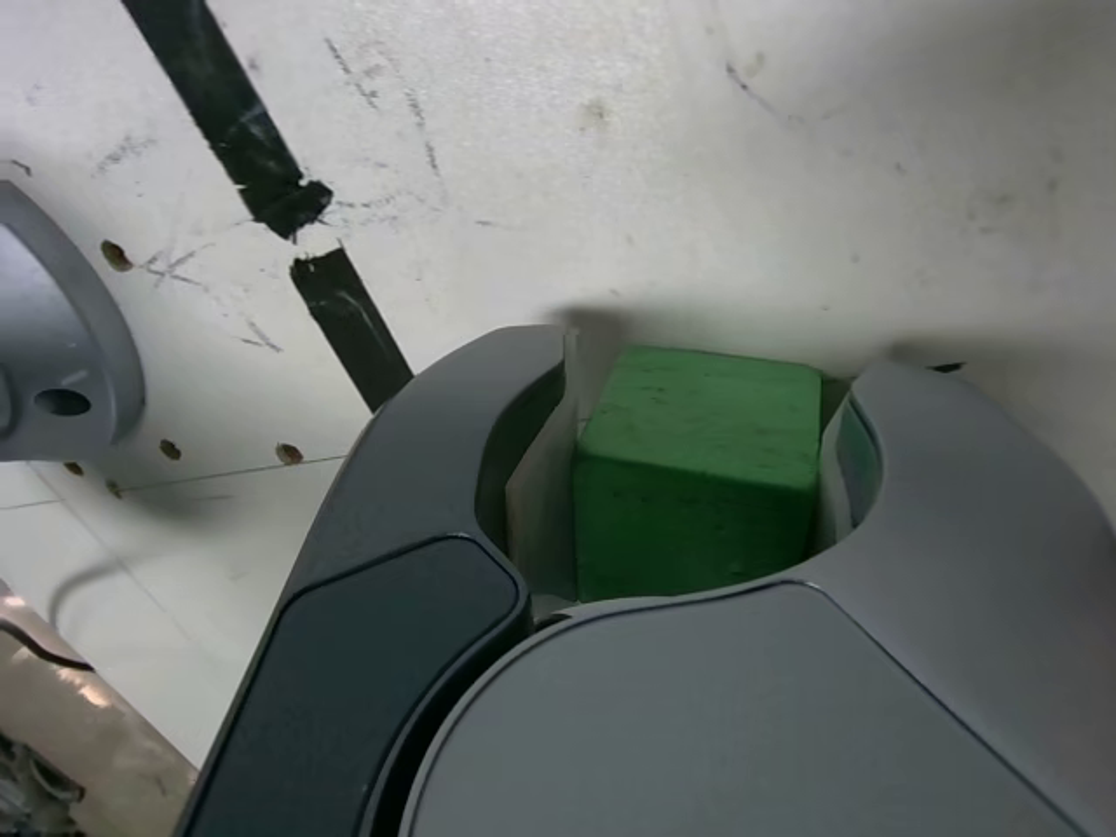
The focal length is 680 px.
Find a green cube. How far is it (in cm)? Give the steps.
Pixel: (698, 461)
Edges: (574, 472), (818, 479)
Apparent size = sqrt((818 - 574)^2 + (479 - 472)^2) = 244 px
Physical size ≈ 3.8 cm
Depth = focal length * physical size / apparent size = 680 * 3.8 / 244 = 10.6 cm
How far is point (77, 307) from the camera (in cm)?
18.3
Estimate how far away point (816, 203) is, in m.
0.114
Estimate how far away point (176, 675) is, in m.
0.334
